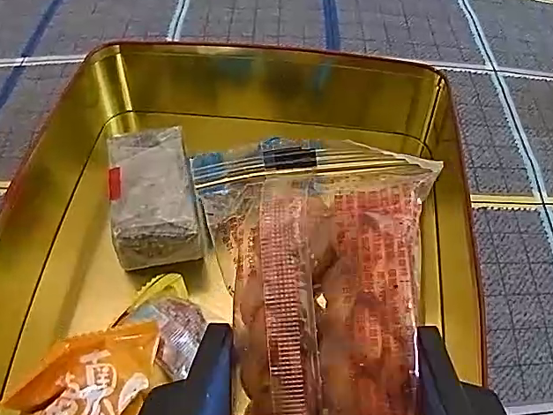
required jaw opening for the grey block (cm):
3.6
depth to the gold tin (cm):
21.0
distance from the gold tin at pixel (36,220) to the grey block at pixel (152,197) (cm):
5.4
